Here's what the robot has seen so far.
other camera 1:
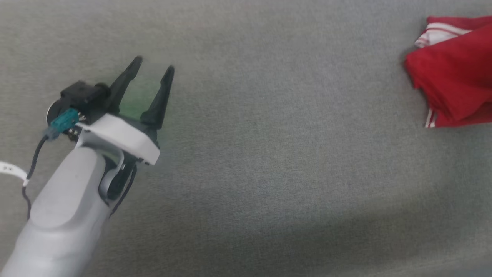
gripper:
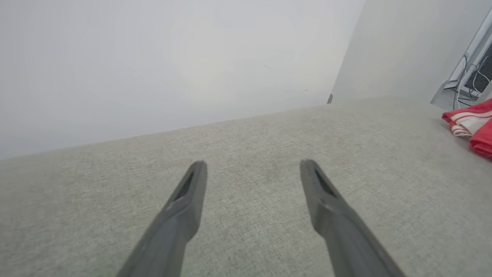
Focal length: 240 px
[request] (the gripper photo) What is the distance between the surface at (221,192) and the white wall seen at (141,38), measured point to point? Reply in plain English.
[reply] About 9.8 inches apart.
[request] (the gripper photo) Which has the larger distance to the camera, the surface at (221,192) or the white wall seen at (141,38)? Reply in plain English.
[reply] The white wall seen at (141,38), it's more distant.
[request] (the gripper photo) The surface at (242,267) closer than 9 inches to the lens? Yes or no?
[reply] Yes.
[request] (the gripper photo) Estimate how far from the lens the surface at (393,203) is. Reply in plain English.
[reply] 8.0 inches from the camera.
